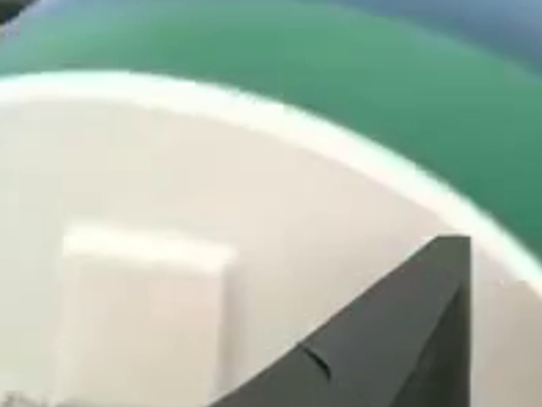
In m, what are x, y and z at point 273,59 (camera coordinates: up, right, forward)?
(0.023, 0.001, 0.145)

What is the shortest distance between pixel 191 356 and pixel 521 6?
0.084 metres

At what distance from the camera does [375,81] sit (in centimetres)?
14.1

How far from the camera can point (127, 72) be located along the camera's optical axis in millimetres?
149

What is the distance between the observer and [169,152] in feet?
0.446

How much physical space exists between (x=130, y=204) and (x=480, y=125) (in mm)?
53

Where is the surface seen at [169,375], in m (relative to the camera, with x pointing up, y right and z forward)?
(-0.025, -0.014, 0.144)

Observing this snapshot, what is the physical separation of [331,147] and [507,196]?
2.7 centimetres

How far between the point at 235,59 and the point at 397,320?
0.248ft

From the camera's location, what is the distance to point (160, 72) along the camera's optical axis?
14.7cm

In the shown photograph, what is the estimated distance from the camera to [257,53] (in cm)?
14.7

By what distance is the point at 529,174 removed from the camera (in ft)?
0.436

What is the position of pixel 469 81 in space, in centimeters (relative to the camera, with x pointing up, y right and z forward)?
(2.0, 3.2, 14.1)

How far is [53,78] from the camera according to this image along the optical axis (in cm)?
14.4

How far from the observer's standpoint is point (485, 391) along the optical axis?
0.128 metres

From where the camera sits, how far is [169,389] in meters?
0.145

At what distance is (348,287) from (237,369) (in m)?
0.022
